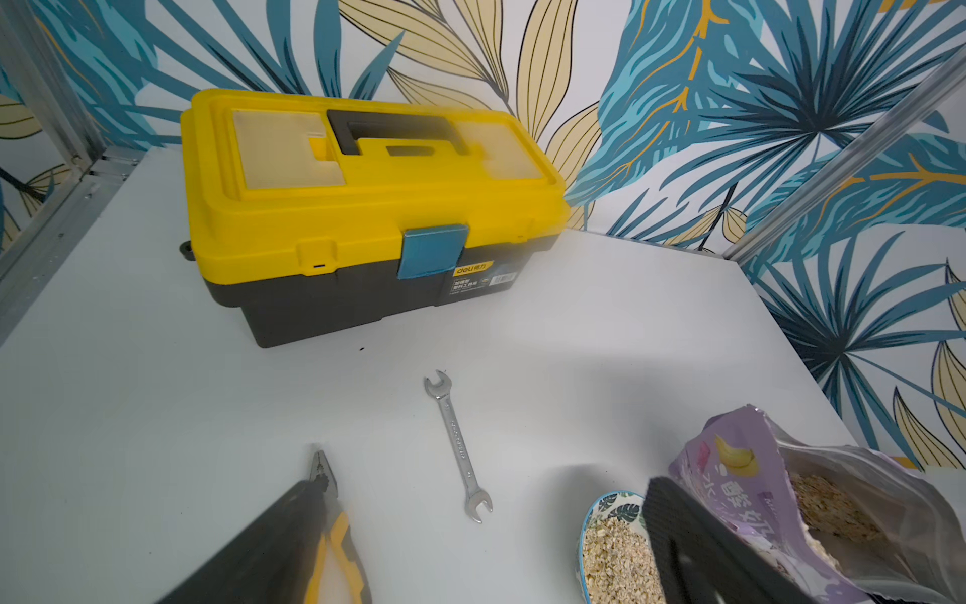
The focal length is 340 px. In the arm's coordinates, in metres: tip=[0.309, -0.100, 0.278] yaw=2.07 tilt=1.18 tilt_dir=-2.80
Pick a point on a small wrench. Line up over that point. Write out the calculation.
Small wrench: pixel (437, 391)
Where the gripper would land: (374, 559)
Offset right in the image: about 0.041 m
Offset up in the image: about 0.147 m
Image right, in the arm's axes = (cos(yaw), sin(yaw)) = (cos(2.07), sin(2.07)) = (-0.479, 0.878)
Image up, in the arm's axes = (-sin(yaw), cos(yaw)) = (-0.878, -0.479)
Move = offset right * image right + offset up * image up = 0.041 * (-0.479, 0.878) + 0.147 * (-0.878, -0.479) = (-0.149, -0.034) m
Goal = tip + move = (0.309, -0.100) + (-0.149, -0.034) = (0.160, -0.134) m
Length of the move = sqrt((-0.149)^2 + (-0.034)^2) = 0.153 m
Lined up before moving (within 0.02 m)? 0.153 >= 0.02, so no
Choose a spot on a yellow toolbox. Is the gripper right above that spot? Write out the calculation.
Yellow toolbox: pixel (364, 210)
Where the gripper would land: (374, 559)
Offset right in the image: about -0.066 m
Offset up in the image: about 0.200 m
Image right, in the arm's axes = (cos(yaw), sin(yaw)) = (cos(2.07), sin(2.07)) = (-0.479, 0.878)
Image up, in the arm's axes = (-sin(yaw), cos(yaw)) = (-0.878, -0.479)
Move = offset right * image right + offset up * image up = -0.066 * (-0.479, 0.878) + 0.200 * (-0.878, -0.479) = (-0.144, -0.154) m
Goal = tip + move = (0.309, -0.100) + (-0.144, -0.154) = (0.165, -0.254) m
Length of the move = sqrt((-0.144)^2 + (-0.154)^2) = 0.211 m
Lined up (within 0.02 m)? 0.211 >= 0.02, so no
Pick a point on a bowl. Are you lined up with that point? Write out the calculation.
Bowl: pixel (622, 504)
Where the gripper would land: (374, 559)
Offset right in the image: about 0.229 m
Offset up in the image: about 0.042 m
Image right, in the arm's axes = (cos(yaw), sin(yaw)) = (cos(2.07), sin(2.07)) = (-0.479, 0.878)
Image up, in the arm's axes = (-sin(yaw), cos(yaw)) = (-0.878, -0.479)
Move = offset right * image right + offset up * image up = 0.229 * (-0.479, 0.878) + 0.042 * (-0.878, -0.479) = (-0.147, 0.181) m
Goal = tip + move = (0.309, -0.100) + (-0.147, 0.181) = (0.162, 0.081) m
Length of the move = sqrt((-0.147)^2 + 0.181^2) = 0.233 m
Lined up (within 0.02 m)? 0.233 >= 0.02, so no
